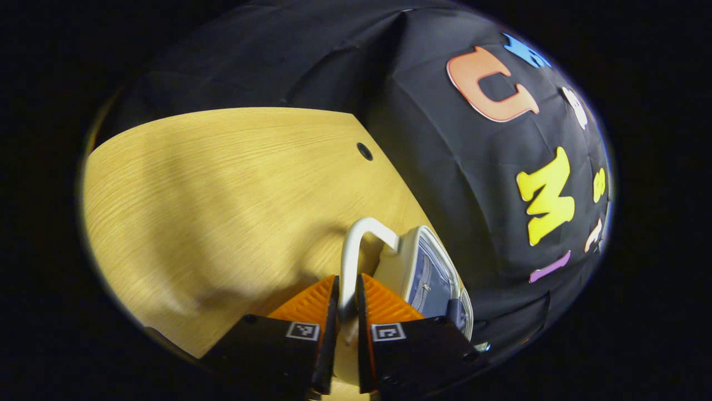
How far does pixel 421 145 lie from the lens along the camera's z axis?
43.2 centimetres

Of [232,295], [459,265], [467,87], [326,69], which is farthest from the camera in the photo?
[459,265]

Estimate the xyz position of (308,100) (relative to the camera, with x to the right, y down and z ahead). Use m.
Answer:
(-0.144, -0.362, 0.453)

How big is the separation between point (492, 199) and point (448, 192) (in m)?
0.150

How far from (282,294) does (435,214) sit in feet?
1.652

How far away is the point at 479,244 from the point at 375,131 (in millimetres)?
545

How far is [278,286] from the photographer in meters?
0.108

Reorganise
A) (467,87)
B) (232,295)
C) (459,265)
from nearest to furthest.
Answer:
(232,295) → (467,87) → (459,265)

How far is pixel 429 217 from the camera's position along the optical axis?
0.520 meters

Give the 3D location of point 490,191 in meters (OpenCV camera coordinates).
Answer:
(0.396, -0.038, 0.407)

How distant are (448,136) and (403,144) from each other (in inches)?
5.20

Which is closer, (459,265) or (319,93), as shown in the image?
(319,93)

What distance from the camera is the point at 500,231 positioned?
0.433 meters

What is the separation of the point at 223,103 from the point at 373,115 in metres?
0.433

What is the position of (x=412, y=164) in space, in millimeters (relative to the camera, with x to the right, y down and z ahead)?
(161, -121, 466)

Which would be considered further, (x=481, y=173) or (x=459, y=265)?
(x=459, y=265)

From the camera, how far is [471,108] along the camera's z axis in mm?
333

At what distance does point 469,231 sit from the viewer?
48.3 centimetres

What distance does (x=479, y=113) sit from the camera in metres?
0.331

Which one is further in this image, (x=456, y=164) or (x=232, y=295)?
(x=456, y=164)

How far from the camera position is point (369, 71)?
36.9cm

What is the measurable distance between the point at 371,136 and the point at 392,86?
0.599 feet

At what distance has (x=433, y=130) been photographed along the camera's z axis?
401 millimetres
